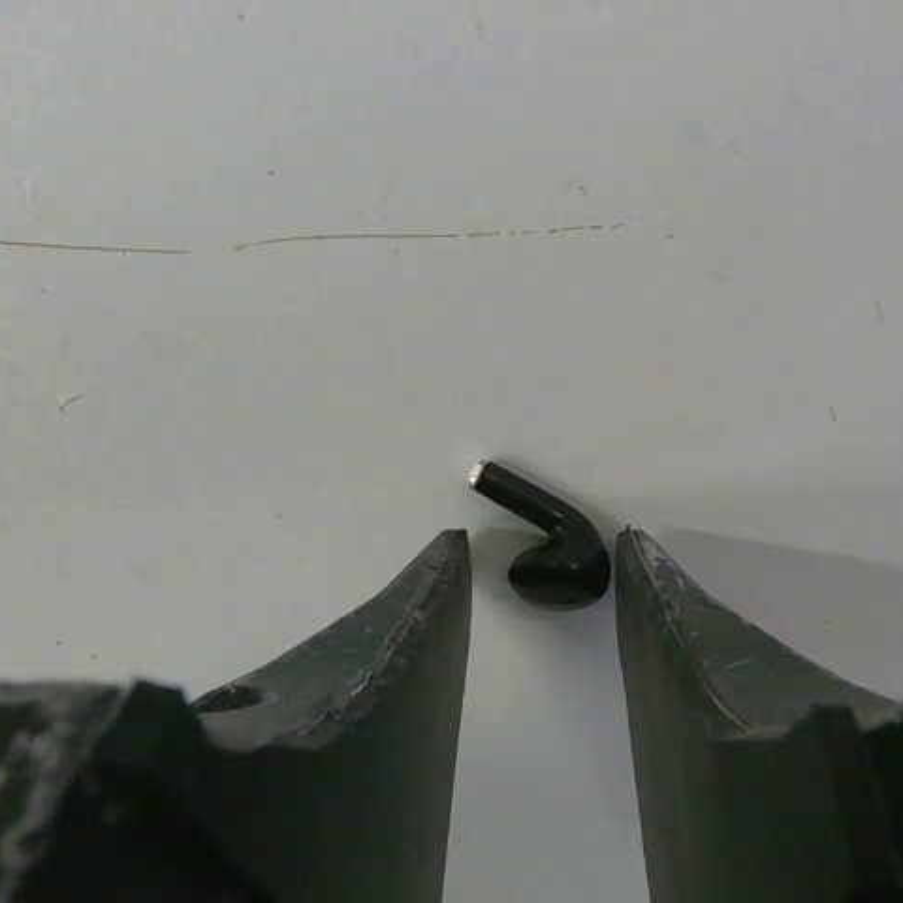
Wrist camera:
<question>Could you estimate how far the small black stemmed earbud is from the fingertips of the gripper in inches? Use a full sentence.</question>
<answer>From the fingertips, the distance to the small black stemmed earbud comes to 0.2 in.</answer>
